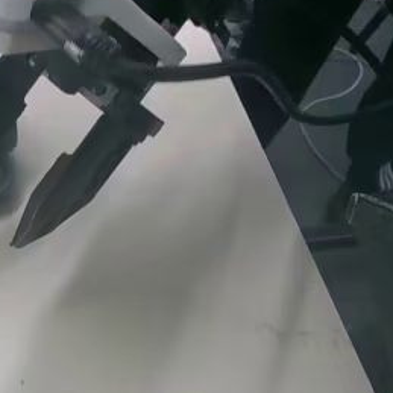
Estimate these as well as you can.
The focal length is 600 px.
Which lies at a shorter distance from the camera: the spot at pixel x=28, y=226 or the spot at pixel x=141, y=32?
spot at pixel x=141, y=32
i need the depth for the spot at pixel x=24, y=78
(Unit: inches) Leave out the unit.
10.8
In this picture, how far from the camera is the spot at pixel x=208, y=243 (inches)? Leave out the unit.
12.9
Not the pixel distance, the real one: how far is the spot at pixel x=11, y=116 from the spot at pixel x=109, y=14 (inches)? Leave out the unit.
3.8
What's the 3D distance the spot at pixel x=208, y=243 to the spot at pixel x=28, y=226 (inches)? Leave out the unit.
4.1
